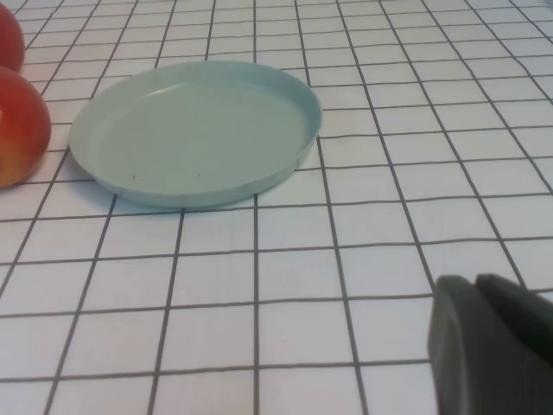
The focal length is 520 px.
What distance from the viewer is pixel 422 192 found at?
0.369 m

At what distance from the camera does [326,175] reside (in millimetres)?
385

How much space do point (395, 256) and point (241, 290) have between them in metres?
0.097

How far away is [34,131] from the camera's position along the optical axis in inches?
14.39

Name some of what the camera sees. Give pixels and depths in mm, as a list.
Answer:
- blue-green plate (194, 130): 431 mm
- apples (17, 121): 352 mm

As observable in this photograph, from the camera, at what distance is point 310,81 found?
1.619 ft

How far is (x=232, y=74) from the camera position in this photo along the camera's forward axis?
0.477 m

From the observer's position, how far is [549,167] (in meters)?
0.387

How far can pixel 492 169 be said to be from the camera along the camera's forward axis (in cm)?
38.7

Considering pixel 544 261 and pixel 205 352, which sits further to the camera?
pixel 544 261

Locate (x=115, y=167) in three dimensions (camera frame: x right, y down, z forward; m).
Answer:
(-0.119, -0.039, 0.394)

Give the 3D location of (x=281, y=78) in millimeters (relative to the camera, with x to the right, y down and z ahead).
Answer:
(6, -124, 462)

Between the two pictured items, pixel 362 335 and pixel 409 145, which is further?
pixel 409 145

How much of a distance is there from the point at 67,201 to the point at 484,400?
35.6cm

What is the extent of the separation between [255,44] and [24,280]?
34.8cm

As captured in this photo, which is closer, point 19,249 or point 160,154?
point 19,249

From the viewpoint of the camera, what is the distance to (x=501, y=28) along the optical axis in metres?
0.574

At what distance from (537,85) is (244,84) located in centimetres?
26.4
